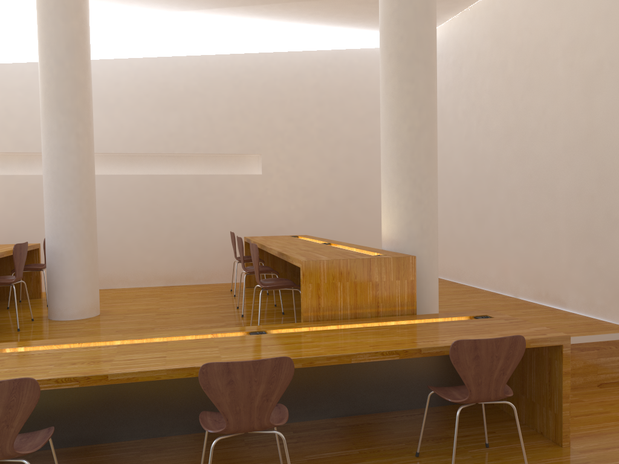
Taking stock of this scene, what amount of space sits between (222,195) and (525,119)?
11.9 feet

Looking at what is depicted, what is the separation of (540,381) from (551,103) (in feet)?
9.18

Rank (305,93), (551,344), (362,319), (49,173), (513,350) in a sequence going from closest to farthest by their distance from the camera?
(513,350)
(551,344)
(362,319)
(49,173)
(305,93)

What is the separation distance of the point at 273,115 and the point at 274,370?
5146 millimetres

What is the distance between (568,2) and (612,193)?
1.71 m

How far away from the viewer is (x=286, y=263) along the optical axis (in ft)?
21.2

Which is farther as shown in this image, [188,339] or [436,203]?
[436,203]

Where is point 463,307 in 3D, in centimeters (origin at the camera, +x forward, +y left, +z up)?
(492, -142, -69)

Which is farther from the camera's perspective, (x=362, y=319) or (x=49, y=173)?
(x=49, y=173)

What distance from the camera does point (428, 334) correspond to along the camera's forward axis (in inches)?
115

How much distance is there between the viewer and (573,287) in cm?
458

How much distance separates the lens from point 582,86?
4.42 metres

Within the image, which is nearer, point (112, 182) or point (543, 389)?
point (543, 389)

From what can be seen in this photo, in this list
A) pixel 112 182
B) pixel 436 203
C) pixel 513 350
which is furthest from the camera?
pixel 112 182

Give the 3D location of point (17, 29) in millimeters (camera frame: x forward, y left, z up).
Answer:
(6283, 3418, 2370)

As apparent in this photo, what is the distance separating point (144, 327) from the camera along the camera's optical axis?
169 inches

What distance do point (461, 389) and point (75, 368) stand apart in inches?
73.0

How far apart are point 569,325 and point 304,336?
232 centimetres

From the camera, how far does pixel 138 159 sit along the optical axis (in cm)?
674

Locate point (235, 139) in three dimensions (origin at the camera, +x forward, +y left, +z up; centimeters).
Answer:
(679, 94, 118)

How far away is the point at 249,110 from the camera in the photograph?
22.4 ft

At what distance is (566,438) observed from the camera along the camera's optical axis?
9.41 ft

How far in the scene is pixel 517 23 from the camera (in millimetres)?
5246
